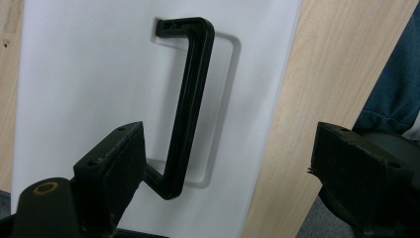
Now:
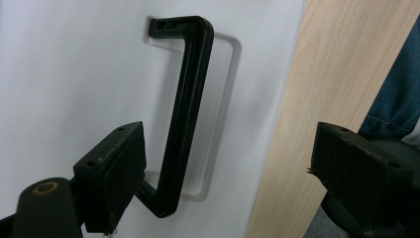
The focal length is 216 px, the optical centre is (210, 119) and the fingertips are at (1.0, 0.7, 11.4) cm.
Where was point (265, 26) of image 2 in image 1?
[263, 25]
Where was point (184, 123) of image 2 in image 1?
[187, 115]
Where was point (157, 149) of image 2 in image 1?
[164, 139]
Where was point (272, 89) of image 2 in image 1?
[270, 84]
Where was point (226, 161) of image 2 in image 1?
[227, 151]
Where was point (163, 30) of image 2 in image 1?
[169, 30]
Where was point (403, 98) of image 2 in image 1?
[402, 94]
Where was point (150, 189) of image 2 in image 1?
[157, 175]
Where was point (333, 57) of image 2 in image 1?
[329, 53]
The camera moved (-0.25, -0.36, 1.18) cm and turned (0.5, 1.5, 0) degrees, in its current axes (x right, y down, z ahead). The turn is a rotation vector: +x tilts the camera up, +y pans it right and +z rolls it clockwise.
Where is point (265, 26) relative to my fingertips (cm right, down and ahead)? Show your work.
Match in image 1: (263, 25)
Lens distortion: small
With the camera's turn undone = (263, 25) rotated by (-0.5, -1.5, 0) degrees = (257, 28)
Shift in x = 257 − 265 = -8 px, too small to triangulate
Depth by eye ≈ 13.8 cm
Right of the camera = (x − centre x) × depth ÷ focal length = (265 − 210) × 13.8 ÷ 216 = 3.5 cm
Down from the camera = (y − centre y) × depth ÷ focal length = (26 − 119) × 13.8 ÷ 216 = -5.9 cm
Offset = (right, down, depth) − fingertips = (3.5, -5.9, 13.8) − (1.0, 0.7, 11.4) = (2.5, -6.6, 2.4) cm
Between the fingers? no
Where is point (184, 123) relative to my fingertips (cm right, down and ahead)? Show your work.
Match in image 1: (187, 115)
Lens distortion: small
With the camera's turn undone = (187, 115) rotated by (-0.5, -1.5, 0) degrees = (181, 117)
Shift in y = 117 − 123 = -6 px, too small to triangulate
Depth by eye ≈ 10.8 cm
Right of the camera = (x − centre x) × depth ÷ focal length = (184 − 210) × 10.8 ÷ 216 = -1.3 cm
Down from the camera = (y − centre y) × depth ÷ focal length = (123 − 119) × 10.8 ÷ 216 = 0.2 cm
Offset = (right, down, depth) − fingertips = (-1.3, 0.2, 10.8) − (1.0, 0.7, 11.4) = (-2.3, -0.5, -0.6) cm
Between the fingers? maybe
